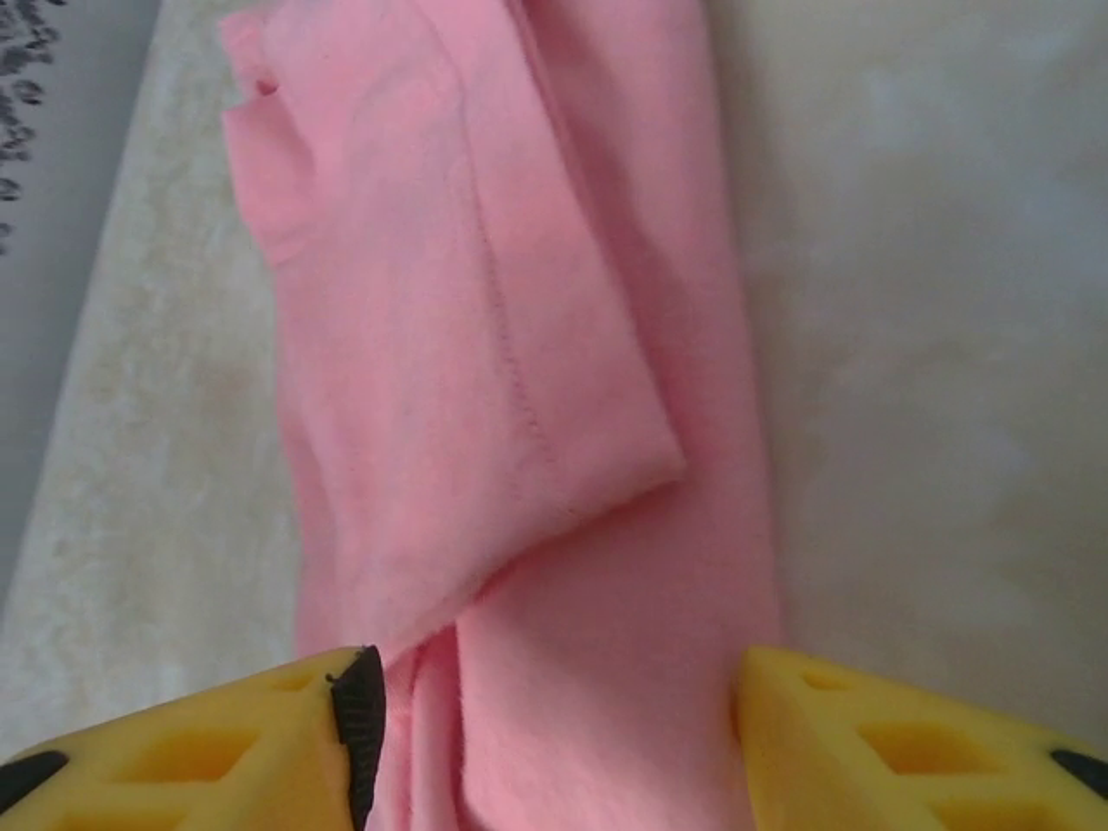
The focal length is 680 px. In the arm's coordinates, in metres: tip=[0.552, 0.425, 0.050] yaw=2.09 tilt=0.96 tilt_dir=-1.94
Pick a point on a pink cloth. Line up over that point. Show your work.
Pink cloth: pixel (575, 373)
Spot straight below the gripper: (601, 673)
Offset right in the image ≈ -0.001 m
Offset up in the image ≈ 0.045 m
Image right, in the arm's axes = (cos(yaw), sin(yaw)) = (cos(2.09), sin(2.09)) = (-0.496, 0.868)
Image up, in the arm's axes = (-sin(yaw), cos(yaw)) = (-0.868, -0.496)
Move = offset right * image right + offset up * image up = -0.001 * (-0.496, 0.868) + 0.045 * (-0.868, -0.496) = (-0.039, -0.023) m
Goal = tip + move = (0.552, 0.425) + (-0.039, -0.023) = (0.513, 0.402) m
Length of the move = sqrt((-0.039)^2 + (-0.023)^2) = 0.045 m
Lined up before the move (within 0.02 m)? 0.045 >= 0.02, so no
